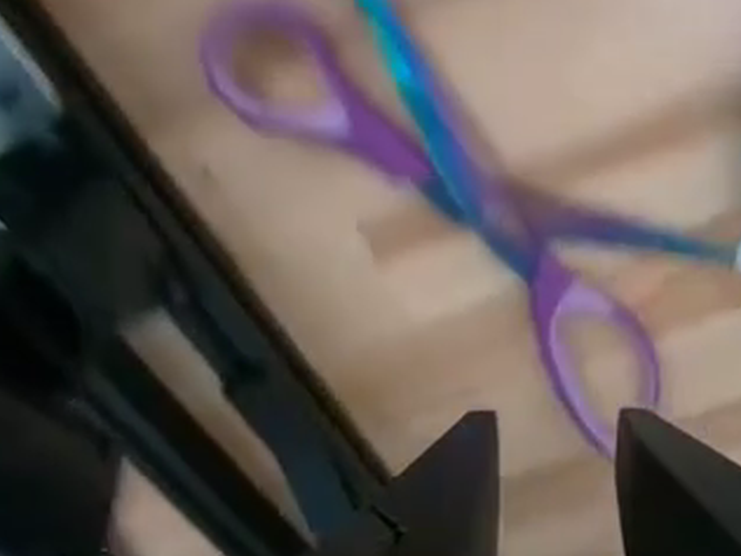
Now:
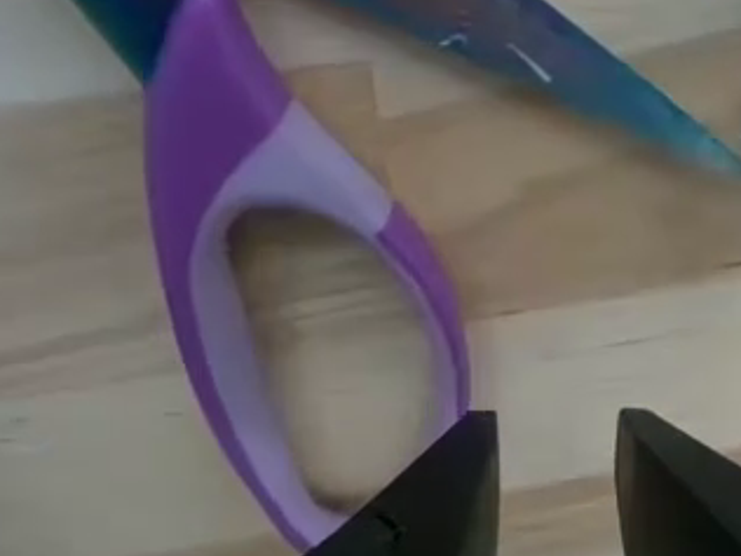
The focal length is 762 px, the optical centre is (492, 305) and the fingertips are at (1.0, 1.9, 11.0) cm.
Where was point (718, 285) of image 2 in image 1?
out of view
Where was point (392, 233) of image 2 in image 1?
[616, 312]
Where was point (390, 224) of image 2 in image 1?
[613, 309]
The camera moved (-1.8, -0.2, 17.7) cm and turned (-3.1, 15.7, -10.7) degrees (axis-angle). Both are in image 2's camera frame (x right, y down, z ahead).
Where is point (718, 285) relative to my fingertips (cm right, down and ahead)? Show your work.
In image 1: out of view, so can't triangulate
Depth by eye ≈ 12.4 cm
Right of the camera = (x - centre x) × depth / focal length = (718 - 492) × 12.4 / 762 = 3.7 cm
Down from the camera = (y - centre y) × depth / focal length = (285 - 305) × 12.4 / 762 = -0.3 cm
From the fingertips = (right, down, depth) - fingertips = (3.7, -0.3, 12.4) - (1.0, 1.9, 11.0) = (2.7, -2.2, 1.4) cm
Between the fingers? no
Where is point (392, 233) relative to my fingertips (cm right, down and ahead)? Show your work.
In image 1: (616, 312)
Lens distortion: small
Corrected for the turn = (616, 312) rotated by (3.1, -15.7, 10.7) degrees = (407, 274)
Shift in y = 274 - 233 = 41 px
Pixels from centre = 274 - 305 = -31 px
Depth = (focal length × move down - pixels from centre × move ahead) / shift = (762 × (-0.2) - (-31) × 17.7) / 41 = (-152.4 - (-548.7)) / 41 = 396.3 / 41 = 9.7 cm
Right of the camera = (x - centre x) × depth / focal length = (392 - 492) × 9.7 / 762 = -1.3 cm
Down from the camera = (y - centre y) × depth / focal length = (233 - 305) × 9.7 / 762 = -0.9 cm
From the fingertips = (right, down, depth) - fingertips = (-1.3, -0.9, 9.7) - (1.0, 1.9, 11.0) = (-2.3, -2.8, -1.3) cm
Between the fingers? no
